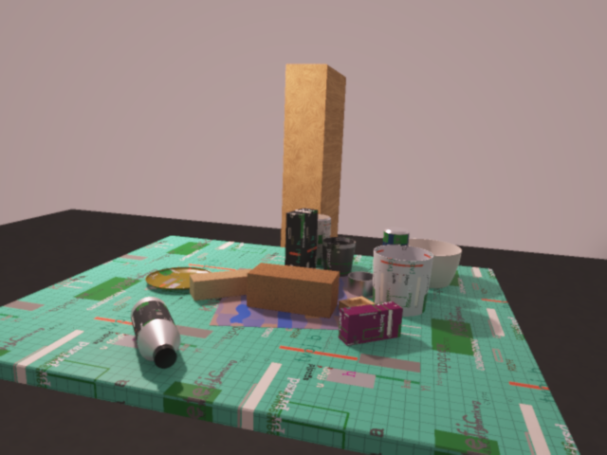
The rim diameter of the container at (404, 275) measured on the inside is 110 millimeters.
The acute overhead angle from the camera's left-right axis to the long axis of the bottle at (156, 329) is 65 deg.
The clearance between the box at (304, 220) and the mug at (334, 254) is 13 millimeters.
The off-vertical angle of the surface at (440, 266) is 8 deg.
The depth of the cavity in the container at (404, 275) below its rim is 106 millimeters.
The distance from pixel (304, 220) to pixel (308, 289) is 231 millimeters.
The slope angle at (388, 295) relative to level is 87 deg.
